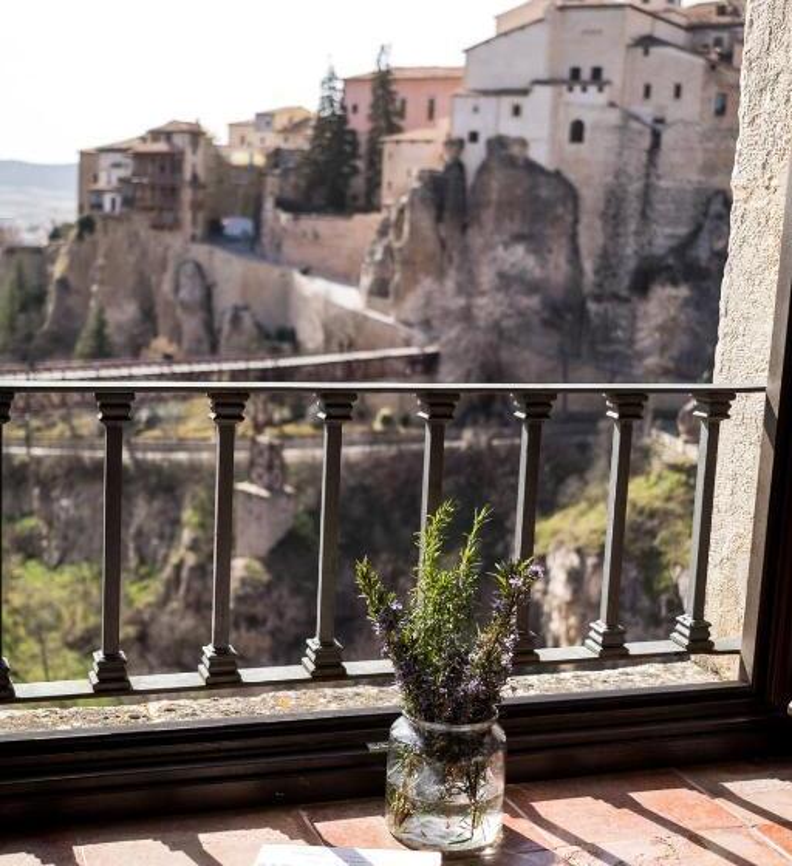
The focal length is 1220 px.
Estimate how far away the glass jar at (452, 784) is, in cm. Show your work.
Opposite edges: (445, 724), (445, 854)
Physical size ≈ 22.1 cm
Apparent size = 854 - 724 = 130 px
Distance from the camera = focal length · physical size / apparent size = 1220 · 22.1 / 130 = 207.4 cm
